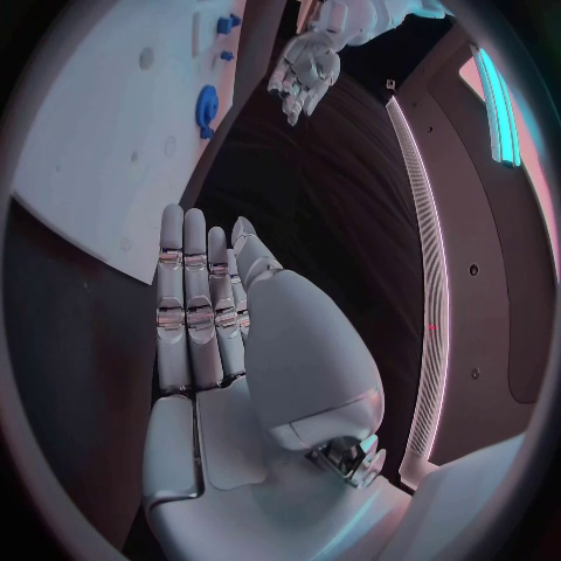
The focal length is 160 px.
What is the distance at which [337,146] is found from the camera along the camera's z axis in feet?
3.088

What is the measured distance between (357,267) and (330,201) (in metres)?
0.333

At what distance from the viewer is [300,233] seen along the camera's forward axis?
29.01 inches

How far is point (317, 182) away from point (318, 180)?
2.0cm

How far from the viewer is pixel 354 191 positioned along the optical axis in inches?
35.30

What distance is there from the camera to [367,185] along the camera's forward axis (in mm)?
933

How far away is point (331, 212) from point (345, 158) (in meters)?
0.463

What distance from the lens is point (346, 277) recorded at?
76.5 cm

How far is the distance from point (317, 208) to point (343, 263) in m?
0.271

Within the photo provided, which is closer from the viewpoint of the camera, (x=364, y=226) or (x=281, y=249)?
(x=281, y=249)

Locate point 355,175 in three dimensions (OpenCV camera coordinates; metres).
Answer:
(0.562, -0.588, 0.933)

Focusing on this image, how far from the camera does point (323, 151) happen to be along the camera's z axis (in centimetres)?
89.7

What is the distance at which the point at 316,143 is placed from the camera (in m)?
0.885

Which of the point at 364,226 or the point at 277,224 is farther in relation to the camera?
the point at 364,226

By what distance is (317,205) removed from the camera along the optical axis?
0.797 metres

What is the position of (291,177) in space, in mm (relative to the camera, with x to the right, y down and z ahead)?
(83, -445, 778)

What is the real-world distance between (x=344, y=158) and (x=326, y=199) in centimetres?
40.7

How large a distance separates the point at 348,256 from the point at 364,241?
0.161 m

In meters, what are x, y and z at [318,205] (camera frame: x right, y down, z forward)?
(0.229, -0.325, 0.799)

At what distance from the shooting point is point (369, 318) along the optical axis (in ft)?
2.509
